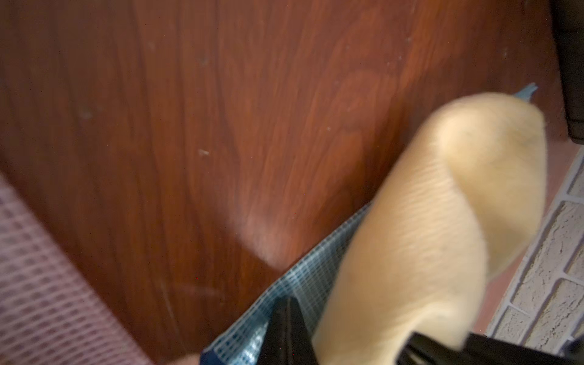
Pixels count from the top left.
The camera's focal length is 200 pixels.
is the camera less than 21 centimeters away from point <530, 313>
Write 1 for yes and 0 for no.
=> 0
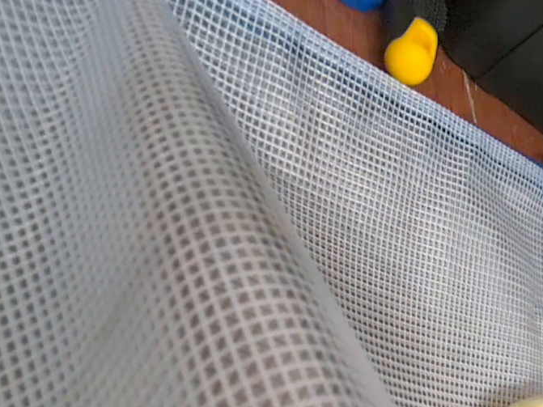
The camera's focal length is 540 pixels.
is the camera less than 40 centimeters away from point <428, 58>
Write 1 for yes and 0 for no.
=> 1
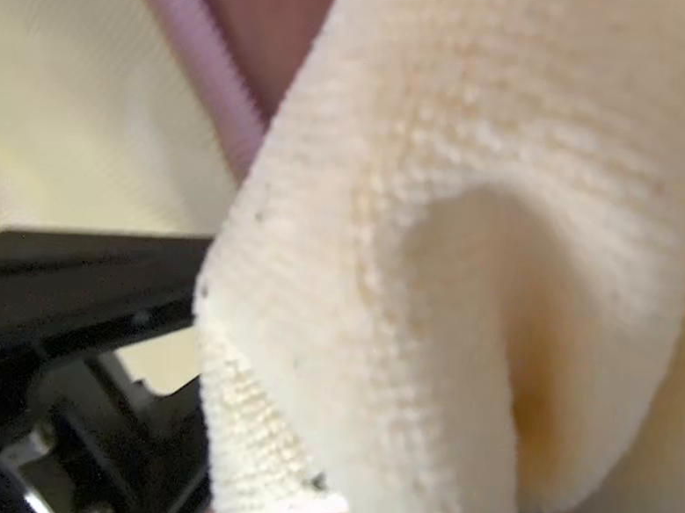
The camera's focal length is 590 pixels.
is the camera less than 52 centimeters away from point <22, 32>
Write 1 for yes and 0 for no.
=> 1
